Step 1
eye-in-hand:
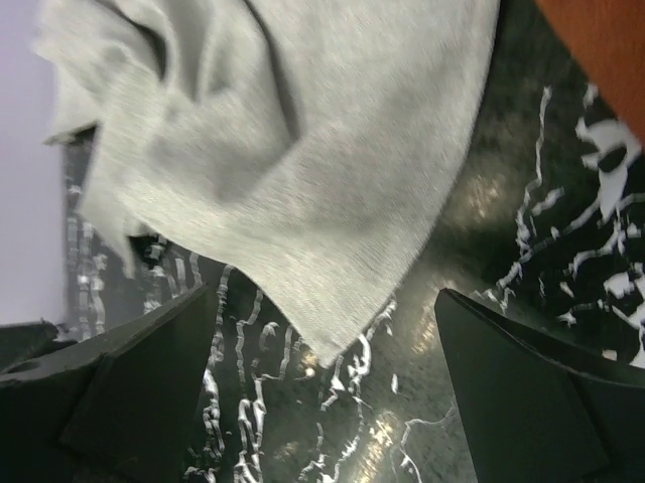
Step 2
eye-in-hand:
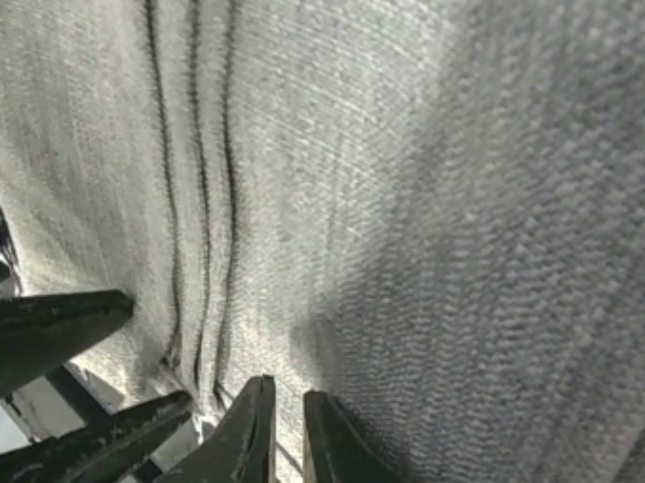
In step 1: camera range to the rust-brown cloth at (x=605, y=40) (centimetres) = 10.7
